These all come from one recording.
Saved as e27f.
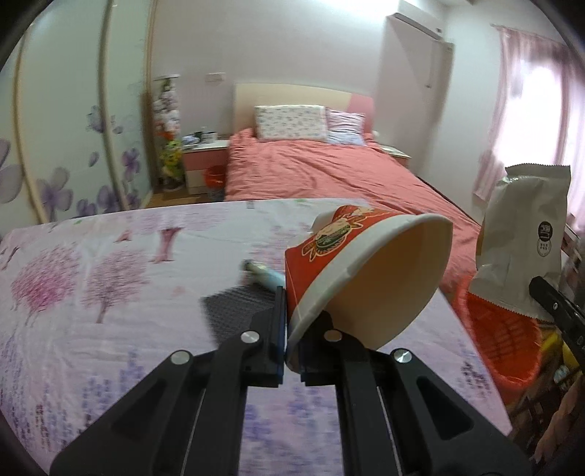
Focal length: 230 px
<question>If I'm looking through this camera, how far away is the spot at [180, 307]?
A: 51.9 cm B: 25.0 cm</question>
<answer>B</answer>
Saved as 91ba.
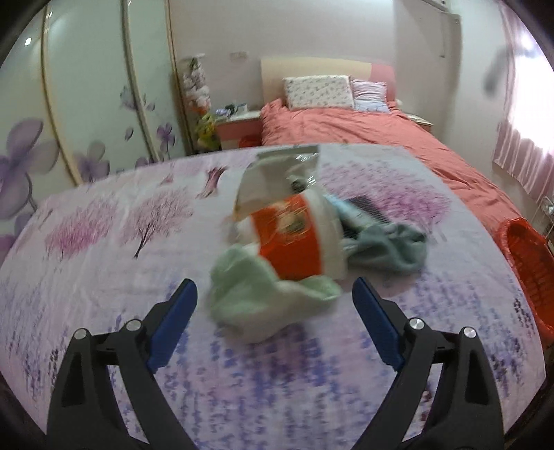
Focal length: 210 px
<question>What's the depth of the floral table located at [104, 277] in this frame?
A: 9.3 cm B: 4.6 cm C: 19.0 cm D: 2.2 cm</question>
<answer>C</answer>
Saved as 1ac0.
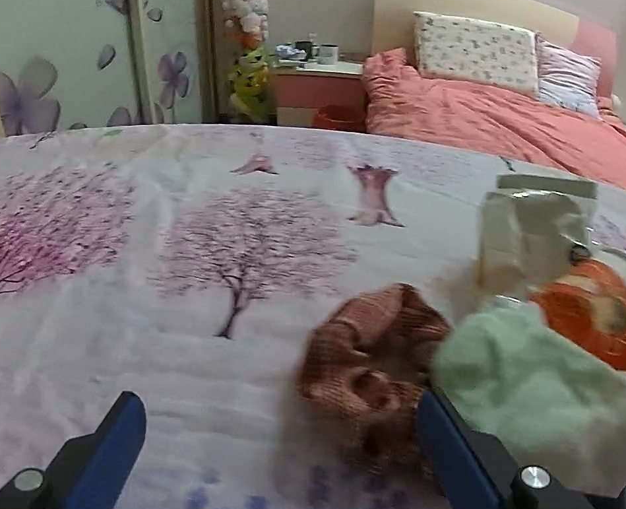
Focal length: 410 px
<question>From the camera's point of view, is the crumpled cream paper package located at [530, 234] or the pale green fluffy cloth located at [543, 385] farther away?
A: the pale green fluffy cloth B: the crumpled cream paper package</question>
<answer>B</answer>
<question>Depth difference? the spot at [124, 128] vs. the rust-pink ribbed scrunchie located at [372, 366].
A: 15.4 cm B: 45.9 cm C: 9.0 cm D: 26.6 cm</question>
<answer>D</answer>
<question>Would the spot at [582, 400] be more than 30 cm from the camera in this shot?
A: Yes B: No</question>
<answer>B</answer>
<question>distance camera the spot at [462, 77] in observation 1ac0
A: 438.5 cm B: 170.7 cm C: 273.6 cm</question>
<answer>B</answer>
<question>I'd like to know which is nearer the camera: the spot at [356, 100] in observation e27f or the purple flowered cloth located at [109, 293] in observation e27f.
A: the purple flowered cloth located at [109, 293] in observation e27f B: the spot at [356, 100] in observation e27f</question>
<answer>A</answer>
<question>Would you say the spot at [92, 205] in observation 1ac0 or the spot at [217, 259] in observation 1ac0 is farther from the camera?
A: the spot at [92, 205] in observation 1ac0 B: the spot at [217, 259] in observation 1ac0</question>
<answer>A</answer>
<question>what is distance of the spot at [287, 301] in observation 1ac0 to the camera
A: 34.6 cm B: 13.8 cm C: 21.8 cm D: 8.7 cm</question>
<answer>C</answer>
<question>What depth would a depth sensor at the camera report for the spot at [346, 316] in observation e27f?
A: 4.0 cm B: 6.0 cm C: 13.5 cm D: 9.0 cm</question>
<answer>C</answer>
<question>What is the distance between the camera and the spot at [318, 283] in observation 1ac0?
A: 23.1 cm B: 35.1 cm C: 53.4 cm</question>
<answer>A</answer>
